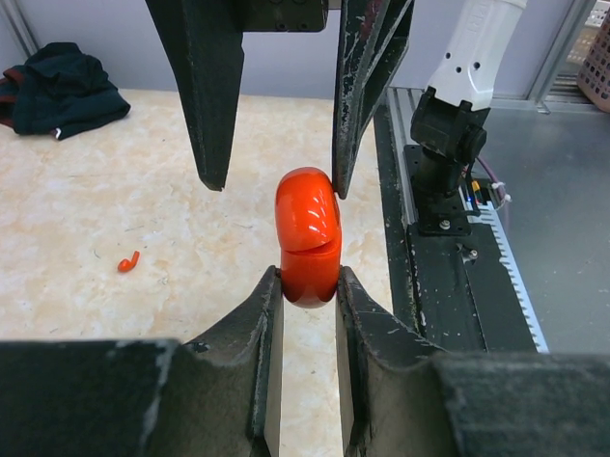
**What distance is the spot at (x=551, y=249) from the camera at?**
482 mm

**which is nearer, the spot at (x=467, y=89) or the spot at (x=74, y=189)**
the spot at (x=467, y=89)

**The spot at (x=243, y=261) or the spot at (x=524, y=83), which one's closer?**
the spot at (x=243, y=261)

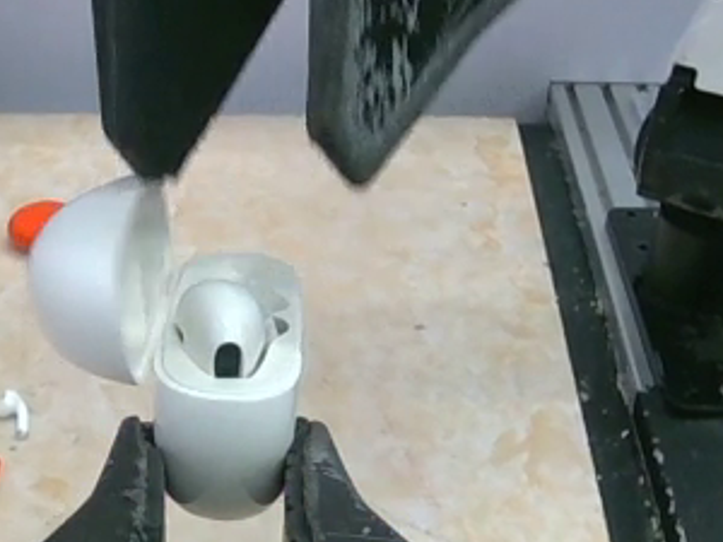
**What distance is the spot at (x=603, y=30) from the camera at?**
830 mm

**which is nearer, the spot at (x=218, y=389) or the spot at (x=237, y=126)**
the spot at (x=218, y=389)

**The spot at (x=189, y=172) or the spot at (x=203, y=46), which one's closer?**
the spot at (x=203, y=46)

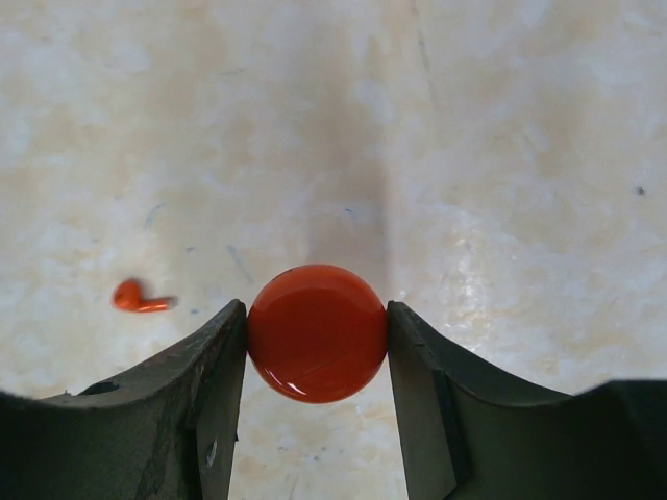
**What distance is the spot at (x=89, y=205) from the camera at?**
227 mm

**which is nearer, the spot at (x=491, y=193) or the spot at (x=396, y=384)**
the spot at (x=396, y=384)

**The spot at (x=545, y=395) or the spot at (x=113, y=59), which one's closer?**
the spot at (x=545, y=395)

